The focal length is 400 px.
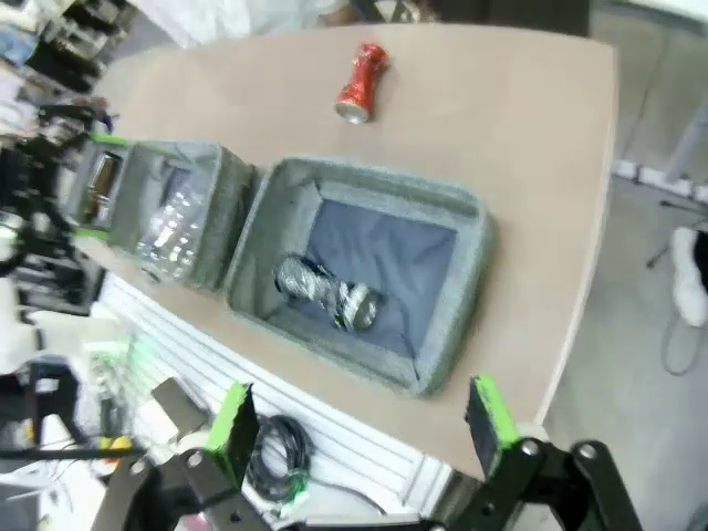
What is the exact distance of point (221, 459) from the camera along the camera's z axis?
0.10m

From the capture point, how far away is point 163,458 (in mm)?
799

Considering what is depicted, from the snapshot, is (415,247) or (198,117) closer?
(415,247)

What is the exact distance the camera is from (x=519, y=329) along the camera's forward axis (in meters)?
0.42

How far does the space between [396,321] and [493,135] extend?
0.27 m

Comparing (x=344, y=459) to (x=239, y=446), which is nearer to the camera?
(x=239, y=446)

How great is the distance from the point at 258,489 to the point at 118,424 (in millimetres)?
515

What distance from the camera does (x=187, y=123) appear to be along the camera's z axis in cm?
78.4

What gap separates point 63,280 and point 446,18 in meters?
2.55

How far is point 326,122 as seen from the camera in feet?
1.98

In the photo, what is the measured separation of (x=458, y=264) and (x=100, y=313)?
1.07 m

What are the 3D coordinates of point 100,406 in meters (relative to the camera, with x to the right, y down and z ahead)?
(-0.685, 0.358, 0.877)

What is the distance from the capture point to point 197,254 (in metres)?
0.54

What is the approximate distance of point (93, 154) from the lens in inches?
34.66

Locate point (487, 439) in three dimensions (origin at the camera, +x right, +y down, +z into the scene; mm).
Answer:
(40, 51, 110)

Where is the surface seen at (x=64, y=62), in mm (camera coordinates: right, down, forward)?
(-3088, -2240, 3001)

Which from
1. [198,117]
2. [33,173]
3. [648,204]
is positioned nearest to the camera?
[33,173]

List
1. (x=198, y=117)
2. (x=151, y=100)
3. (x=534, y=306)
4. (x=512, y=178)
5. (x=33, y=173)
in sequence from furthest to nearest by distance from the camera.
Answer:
(x=151, y=100) → (x=198, y=117) → (x=512, y=178) → (x=534, y=306) → (x=33, y=173)

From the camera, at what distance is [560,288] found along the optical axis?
40.8 cm

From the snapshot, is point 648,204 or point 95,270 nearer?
point 648,204

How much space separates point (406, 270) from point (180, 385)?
604 mm

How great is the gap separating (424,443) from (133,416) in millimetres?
803

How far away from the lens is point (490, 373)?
1.393 feet
